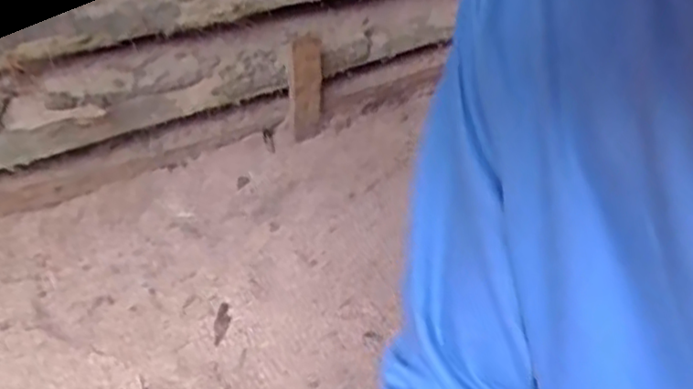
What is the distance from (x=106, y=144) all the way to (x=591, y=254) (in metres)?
0.858

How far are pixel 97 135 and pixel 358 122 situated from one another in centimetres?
43.1

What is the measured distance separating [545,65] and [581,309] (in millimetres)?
104

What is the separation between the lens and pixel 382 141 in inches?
48.90

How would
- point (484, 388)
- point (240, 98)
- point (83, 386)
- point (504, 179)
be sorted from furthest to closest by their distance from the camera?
1. point (240, 98)
2. point (83, 386)
3. point (484, 388)
4. point (504, 179)

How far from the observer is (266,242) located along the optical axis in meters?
1.042

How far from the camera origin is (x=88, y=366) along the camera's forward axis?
872 millimetres

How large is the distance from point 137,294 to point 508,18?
0.771 meters

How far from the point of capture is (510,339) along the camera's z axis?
341 millimetres

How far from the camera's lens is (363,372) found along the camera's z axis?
2.958 feet

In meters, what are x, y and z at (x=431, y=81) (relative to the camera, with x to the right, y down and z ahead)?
(0.157, -0.210, 1.345)

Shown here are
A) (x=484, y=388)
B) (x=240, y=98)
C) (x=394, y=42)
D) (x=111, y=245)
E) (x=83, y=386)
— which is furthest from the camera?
(x=394, y=42)

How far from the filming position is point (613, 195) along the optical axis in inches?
10.89

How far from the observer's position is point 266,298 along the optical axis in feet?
3.222

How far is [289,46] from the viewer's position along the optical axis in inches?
43.86

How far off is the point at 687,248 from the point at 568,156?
0.182ft

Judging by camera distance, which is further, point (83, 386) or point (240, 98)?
point (240, 98)

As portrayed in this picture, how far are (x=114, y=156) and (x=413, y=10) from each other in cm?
57.8

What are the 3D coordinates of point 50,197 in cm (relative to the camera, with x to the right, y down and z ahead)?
(-41.0, 0.4, 100.6)

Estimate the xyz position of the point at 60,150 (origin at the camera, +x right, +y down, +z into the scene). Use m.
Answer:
(-0.390, -0.060, 0.988)

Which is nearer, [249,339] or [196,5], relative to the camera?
[249,339]

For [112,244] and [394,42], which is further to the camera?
[394,42]

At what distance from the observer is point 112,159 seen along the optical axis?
1059mm
